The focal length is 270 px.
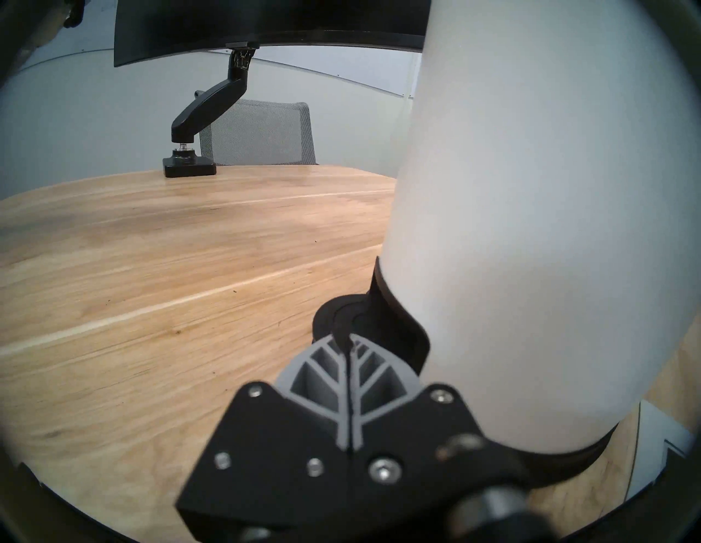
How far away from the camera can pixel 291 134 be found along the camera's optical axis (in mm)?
1058

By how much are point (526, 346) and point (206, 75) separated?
1.904m

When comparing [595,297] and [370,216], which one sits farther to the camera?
[370,216]

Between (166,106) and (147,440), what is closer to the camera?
(147,440)

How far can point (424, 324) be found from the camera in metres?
0.102

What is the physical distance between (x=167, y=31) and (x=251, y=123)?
610mm

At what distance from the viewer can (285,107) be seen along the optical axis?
102.0 centimetres

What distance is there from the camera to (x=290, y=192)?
0.457 metres

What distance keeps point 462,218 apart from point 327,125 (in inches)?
85.85

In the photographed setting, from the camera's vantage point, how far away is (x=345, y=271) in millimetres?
236

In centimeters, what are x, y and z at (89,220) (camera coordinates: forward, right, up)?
(26.3, -30.3, 5.3)

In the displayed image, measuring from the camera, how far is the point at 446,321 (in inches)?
3.67

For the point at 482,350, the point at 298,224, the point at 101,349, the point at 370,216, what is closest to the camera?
the point at 482,350

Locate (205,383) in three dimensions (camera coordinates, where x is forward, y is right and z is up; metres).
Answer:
(0.121, -0.069, -0.058)

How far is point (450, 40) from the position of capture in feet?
0.249

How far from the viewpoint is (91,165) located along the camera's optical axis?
118.2 centimetres

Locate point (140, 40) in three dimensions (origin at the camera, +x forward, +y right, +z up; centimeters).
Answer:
(38.1, -39.9, 43.4)

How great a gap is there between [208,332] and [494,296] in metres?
0.149

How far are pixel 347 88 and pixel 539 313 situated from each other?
2.322 m

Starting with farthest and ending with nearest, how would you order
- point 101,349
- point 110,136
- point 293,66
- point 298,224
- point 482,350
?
point 293,66, point 110,136, point 298,224, point 101,349, point 482,350

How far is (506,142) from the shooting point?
0.222 ft

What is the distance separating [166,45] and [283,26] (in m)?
0.253

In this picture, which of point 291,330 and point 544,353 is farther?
point 291,330
